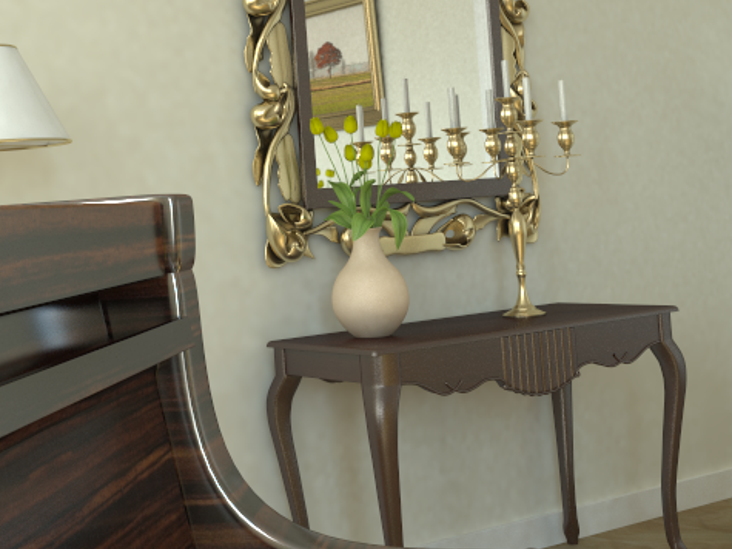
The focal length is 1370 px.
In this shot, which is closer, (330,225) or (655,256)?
(330,225)

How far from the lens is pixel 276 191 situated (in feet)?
12.8

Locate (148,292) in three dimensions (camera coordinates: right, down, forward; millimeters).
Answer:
(-142, 12, 889)

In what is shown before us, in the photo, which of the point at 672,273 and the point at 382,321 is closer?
the point at 382,321

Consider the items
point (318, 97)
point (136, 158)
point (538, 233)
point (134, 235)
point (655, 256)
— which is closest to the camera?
point (134, 235)

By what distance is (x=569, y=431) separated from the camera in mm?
4498

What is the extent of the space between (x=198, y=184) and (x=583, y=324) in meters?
1.14

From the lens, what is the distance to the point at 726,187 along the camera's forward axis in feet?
16.9

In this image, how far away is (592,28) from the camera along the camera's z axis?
4730 mm

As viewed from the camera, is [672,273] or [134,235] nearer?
[134,235]

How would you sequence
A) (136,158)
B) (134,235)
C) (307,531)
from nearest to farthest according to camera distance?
(134,235)
(307,531)
(136,158)

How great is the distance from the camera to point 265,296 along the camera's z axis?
12.8 feet

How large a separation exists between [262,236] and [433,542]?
1.10m

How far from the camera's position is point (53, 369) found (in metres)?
0.62

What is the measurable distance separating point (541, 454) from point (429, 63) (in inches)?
52.0

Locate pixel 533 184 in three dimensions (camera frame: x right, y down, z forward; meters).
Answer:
(0.54, -0.29, 4.49)

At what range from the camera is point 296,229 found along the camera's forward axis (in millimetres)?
3929

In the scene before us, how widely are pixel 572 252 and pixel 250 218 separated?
4.23 ft

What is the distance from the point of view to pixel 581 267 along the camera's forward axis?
4.68 meters

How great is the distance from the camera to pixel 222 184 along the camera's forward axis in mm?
3799

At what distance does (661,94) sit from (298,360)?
76.2 inches

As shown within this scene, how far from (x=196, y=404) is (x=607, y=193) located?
400 centimetres

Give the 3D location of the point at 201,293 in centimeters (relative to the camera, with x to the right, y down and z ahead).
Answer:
(-45, 5, 376)
